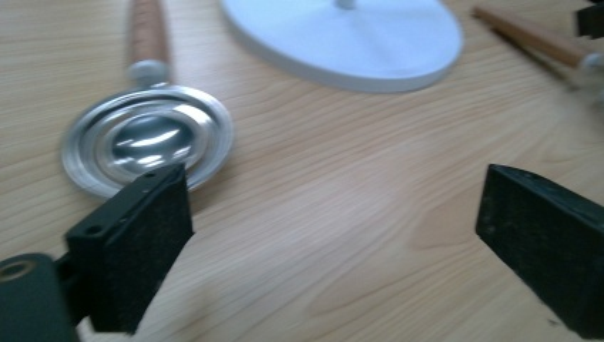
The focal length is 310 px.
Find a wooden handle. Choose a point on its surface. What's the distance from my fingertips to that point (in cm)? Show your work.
Where the fingertips would meet: at (329, 176), depth ≈ 11.2 cm
Wooden handle: at (524, 32), depth ≈ 28.1 cm
Forward = object depth - fingertip depth = 28.1 - 11.2 = 16.9 cm
Right of the fingertips ≈ 19.5 cm
Down from the fingertips ≈ -13.0 cm
Straight-line distance = √(forward² + right² + down²) = √(16.9² + 19.5² + (-13.0)²) = 28.9 cm
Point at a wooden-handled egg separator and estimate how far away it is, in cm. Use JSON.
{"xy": [160, 124], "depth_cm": 15.4}
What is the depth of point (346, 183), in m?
0.166
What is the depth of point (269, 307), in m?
0.123
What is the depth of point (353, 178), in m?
0.169
